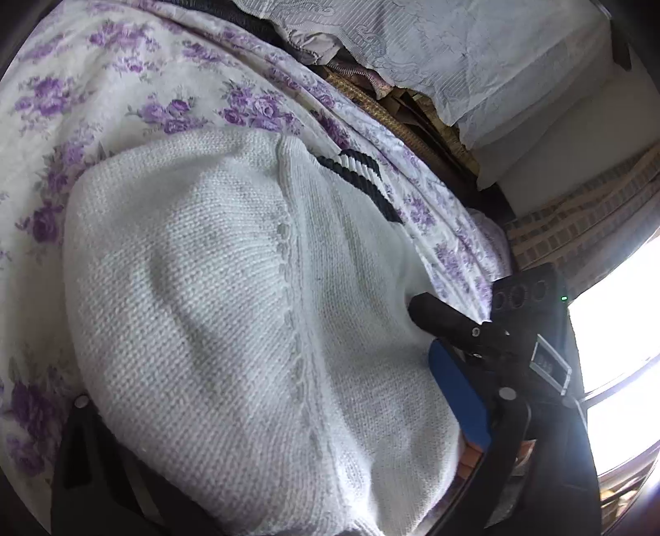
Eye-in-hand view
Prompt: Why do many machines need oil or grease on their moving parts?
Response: Lubrication reduces friction and wear between parts that rub together.

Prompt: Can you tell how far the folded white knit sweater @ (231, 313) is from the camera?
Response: 7.1 centimeters

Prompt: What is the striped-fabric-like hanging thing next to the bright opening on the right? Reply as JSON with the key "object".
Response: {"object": "curtain"}

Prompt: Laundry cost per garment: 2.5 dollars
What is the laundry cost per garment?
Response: 2.5 dollars

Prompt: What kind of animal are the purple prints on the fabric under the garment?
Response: The purple prints are flowers, not animals.

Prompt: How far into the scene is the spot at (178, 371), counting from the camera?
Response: 5.5 centimeters

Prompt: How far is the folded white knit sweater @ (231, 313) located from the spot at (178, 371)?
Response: 2.4 centimeters

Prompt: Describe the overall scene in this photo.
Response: A wrist or gripper camera looks down at a pale knitted garment lying on floral fabric, with dark gripper parts at the edges. Behind it are a hanging pale patterned cloth and some woven-looking items. Bright light comes through a window on the right, beside a patterned curtain.

